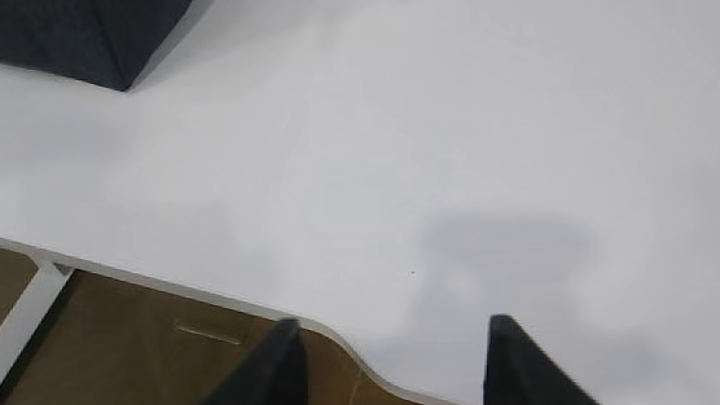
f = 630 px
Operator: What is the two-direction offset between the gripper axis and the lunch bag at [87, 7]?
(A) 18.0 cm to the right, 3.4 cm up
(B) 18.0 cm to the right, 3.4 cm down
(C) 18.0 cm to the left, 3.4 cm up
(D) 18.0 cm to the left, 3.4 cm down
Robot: C
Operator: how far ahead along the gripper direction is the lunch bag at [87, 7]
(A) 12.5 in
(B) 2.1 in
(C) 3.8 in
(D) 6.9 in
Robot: A
